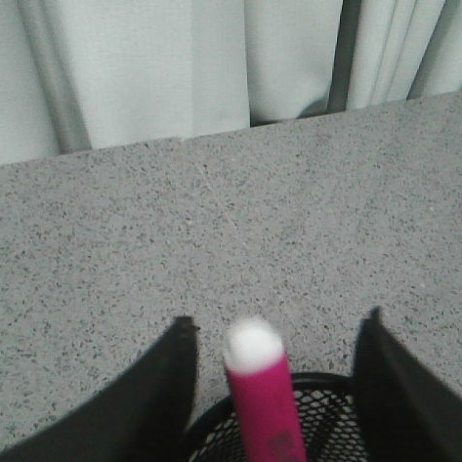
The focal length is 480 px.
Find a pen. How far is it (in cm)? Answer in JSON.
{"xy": [263, 396], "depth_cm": 11.3}
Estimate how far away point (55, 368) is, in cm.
22.5
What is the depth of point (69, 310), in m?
0.247
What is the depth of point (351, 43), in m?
0.446
